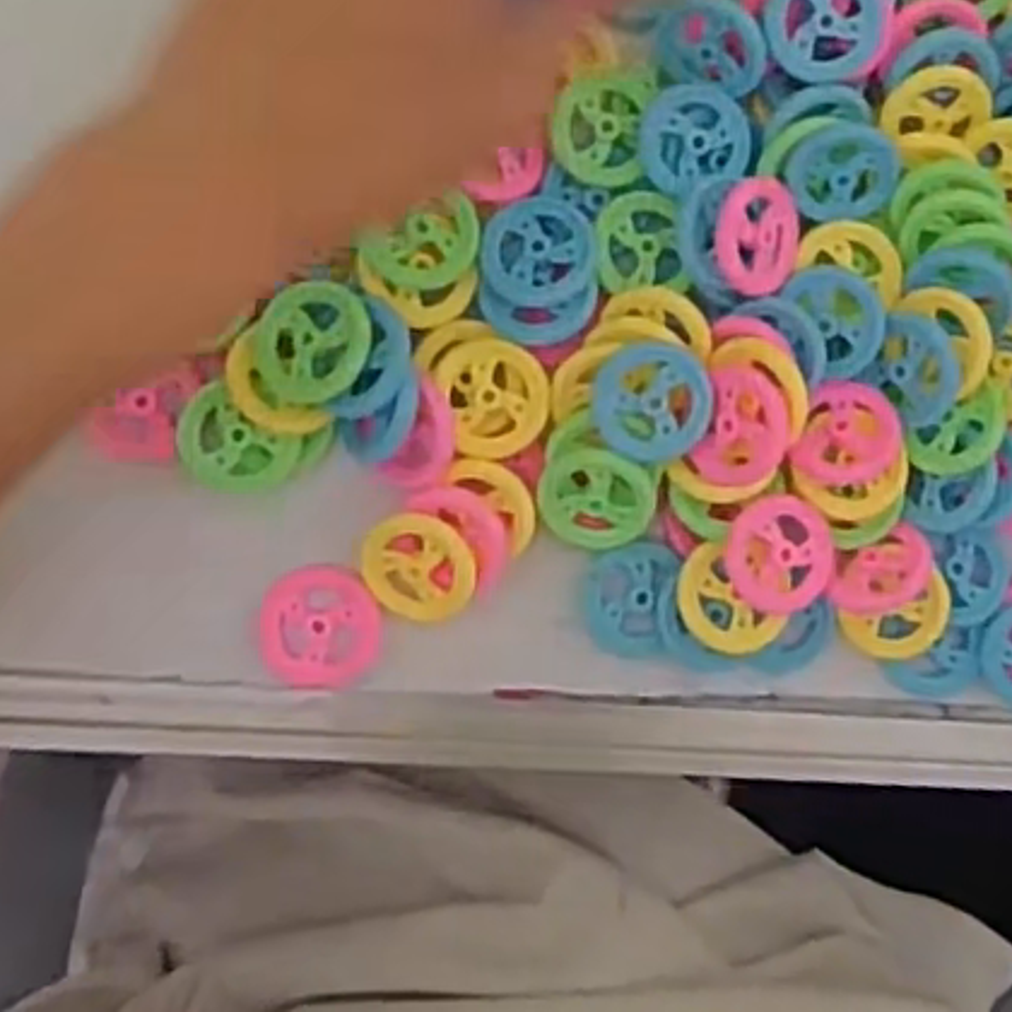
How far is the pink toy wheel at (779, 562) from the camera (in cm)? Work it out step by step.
Edge pixels: (779, 493), (779, 616)
Physical size ~ 3.1 cm
Apparent size = 616 - 493 = 123 px
Focal length ~ 1350 px
Distance = focal length * physical size / apparent size = 1350 * 3.1 / 123 = 34.0 cm
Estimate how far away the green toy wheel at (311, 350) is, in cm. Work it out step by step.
Edge pixels: (312, 279), (311, 407)
Physical size ~ 3.1 cm
Apparent size = sqrt((312 - 311)**2 + (407 - 279)**2) = 128 px
Distance = focal length * physical size / apparent size = 1350 * 3.1 / 128 = 32.7 cm
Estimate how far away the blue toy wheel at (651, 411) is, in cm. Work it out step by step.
Edge pixels: (588, 400), (713, 400)
Physical size ~ 3.1 cm
Apparent size = 713 - 588 = 125 px
Distance = focal length * physical size / apparent size = 1350 * 3.1 / 125 = 33.5 cm
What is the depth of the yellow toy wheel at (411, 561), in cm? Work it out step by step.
Edge pixels: (358, 567), (477, 567)
Physical size ~ 3.0 cm
Apparent size = 477 - 358 = 119 px
Distance = focal length * physical size / apparent size = 1350 * 3.0 / 119 = 34.0 cm
